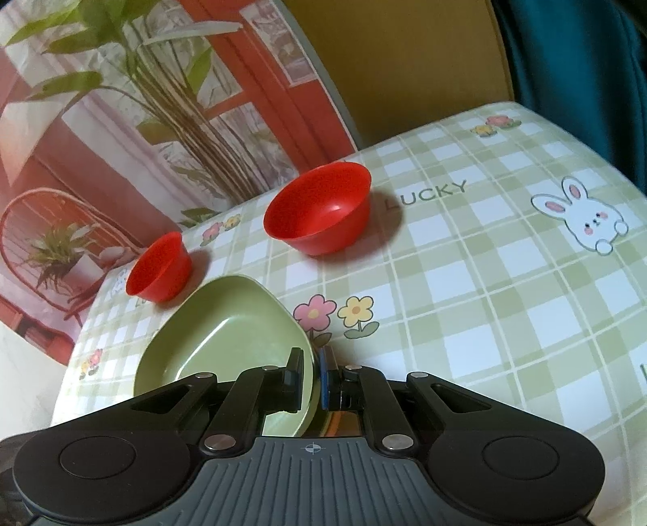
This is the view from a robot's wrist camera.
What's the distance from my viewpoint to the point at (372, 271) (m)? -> 0.269 m.
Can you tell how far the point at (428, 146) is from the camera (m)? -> 0.358 m.
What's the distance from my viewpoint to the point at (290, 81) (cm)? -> 38.8 cm.
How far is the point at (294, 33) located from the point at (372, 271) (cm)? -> 35.4 cm.
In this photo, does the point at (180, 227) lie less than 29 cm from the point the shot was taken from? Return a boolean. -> False
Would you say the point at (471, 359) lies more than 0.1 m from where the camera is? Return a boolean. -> True
